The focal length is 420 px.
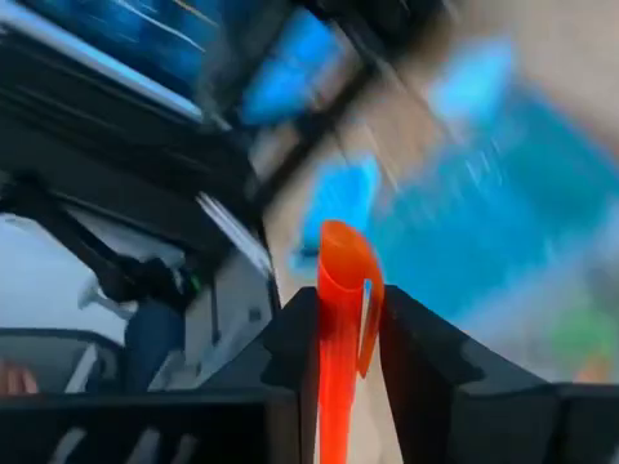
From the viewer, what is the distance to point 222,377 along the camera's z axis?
6.2 cm

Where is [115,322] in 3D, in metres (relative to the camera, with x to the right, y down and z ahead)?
(-1.006, 0.471, 2.160)

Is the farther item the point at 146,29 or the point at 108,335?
the point at 146,29

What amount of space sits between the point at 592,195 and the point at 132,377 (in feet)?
6.118

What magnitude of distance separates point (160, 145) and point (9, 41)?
300.8cm

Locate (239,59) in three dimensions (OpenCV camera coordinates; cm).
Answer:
(-15.2, -37.4, 90.5)

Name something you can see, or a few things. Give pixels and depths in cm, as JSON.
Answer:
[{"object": "pink marker", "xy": [341, 286], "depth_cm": 9.8}]

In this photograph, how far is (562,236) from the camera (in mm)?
305

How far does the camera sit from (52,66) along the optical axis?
9.195ft

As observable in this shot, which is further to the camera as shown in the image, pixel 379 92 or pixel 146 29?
pixel 146 29

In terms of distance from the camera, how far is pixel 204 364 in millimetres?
2028

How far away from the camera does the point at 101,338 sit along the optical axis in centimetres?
199.5

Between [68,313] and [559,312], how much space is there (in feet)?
7.847

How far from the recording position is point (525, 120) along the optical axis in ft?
1.208

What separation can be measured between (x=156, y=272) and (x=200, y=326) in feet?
5.955

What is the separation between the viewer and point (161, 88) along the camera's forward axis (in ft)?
10.378

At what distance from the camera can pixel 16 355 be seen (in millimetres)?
1750
